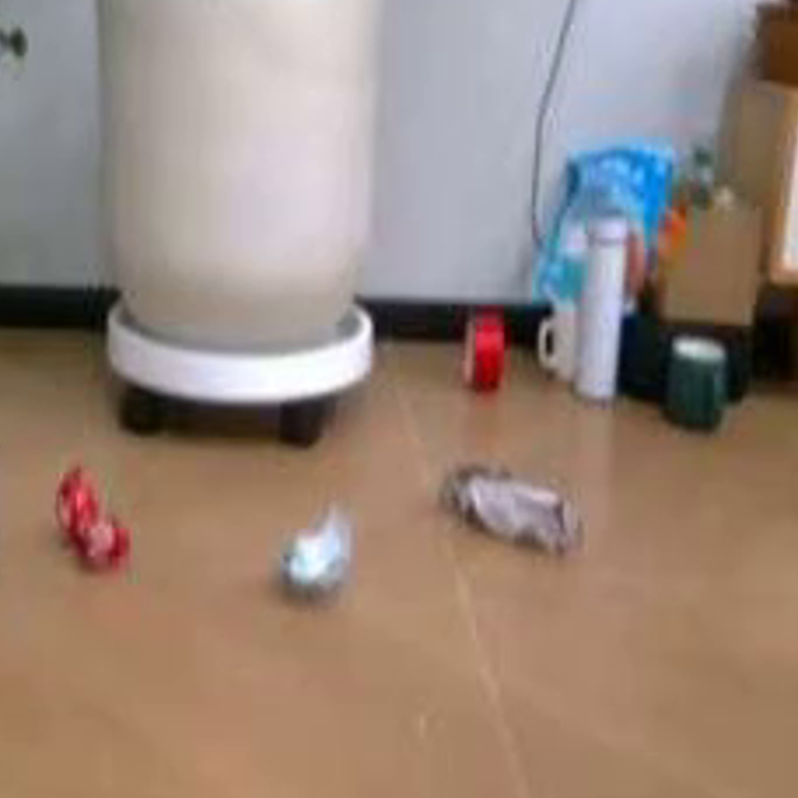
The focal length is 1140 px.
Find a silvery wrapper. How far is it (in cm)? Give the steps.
Location: (509, 509)
Opposite edges: (443, 487), (575, 531)
Size in the image = sqrt((575 - 443)^2 + (531 - 487)^2) = 139 px
Actual size: about 17.3 cm
Depth = focal length * actual size / size in the image = 1140 * 17.3 / 139 = 141.9 cm
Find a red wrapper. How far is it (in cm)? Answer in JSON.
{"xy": [85, 516], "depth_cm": 126.0}
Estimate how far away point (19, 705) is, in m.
1.017
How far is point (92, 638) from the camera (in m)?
1.129
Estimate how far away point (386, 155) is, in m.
2.004
